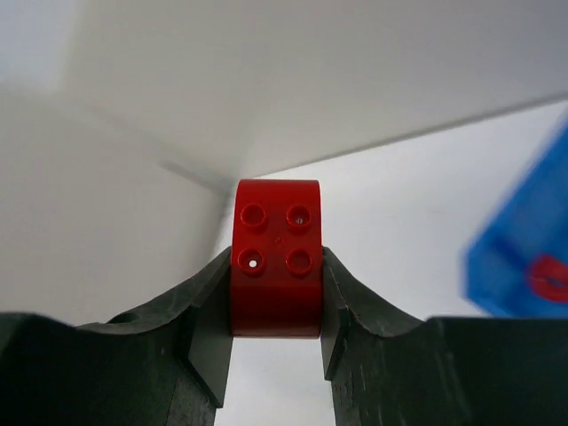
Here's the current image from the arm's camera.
Could you estimate how far the spot at pixel (411, 161) is from the camera? Answer in a sentence.
=> The photo places the spot at pixel (411, 161) at a depth of 21.9 inches.
depth of the spot at pixel (79, 221)
Answer in a sentence.
=> In this image, the depth of the spot at pixel (79, 221) is roughly 30.0 inches.
Measure how far the spot at pixel (411, 161) and the spot at pixel (463, 140) are from each other. Answer in a sentence.
=> The Euclidean distance from the spot at pixel (411, 161) to the spot at pixel (463, 140) measures 3.2 inches.
